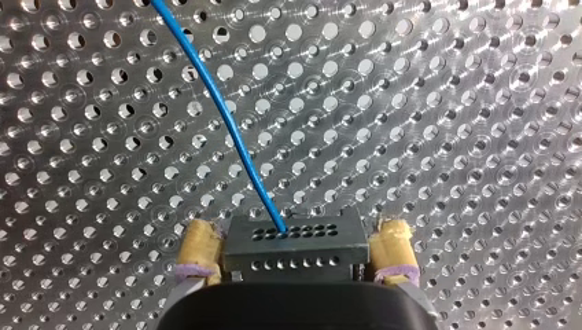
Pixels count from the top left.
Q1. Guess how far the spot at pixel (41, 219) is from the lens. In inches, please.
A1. around 11.0 in

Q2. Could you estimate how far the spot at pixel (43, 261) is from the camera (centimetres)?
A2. around 29.2 cm

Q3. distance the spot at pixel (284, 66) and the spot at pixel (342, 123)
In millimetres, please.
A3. around 50 mm

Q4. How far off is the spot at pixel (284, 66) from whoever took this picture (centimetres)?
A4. around 24.6 cm

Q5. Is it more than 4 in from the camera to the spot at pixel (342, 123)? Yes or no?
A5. yes

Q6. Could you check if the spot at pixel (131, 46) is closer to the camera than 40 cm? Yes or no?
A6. yes

